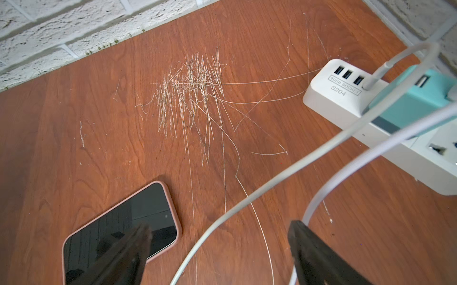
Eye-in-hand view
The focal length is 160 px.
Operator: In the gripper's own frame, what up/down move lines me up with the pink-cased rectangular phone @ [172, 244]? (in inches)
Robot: Down: 3.7 inches
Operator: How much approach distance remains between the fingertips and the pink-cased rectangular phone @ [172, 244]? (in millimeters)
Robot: 50 millimeters
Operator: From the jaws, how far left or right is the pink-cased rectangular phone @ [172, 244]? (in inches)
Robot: Left: 2.2 inches
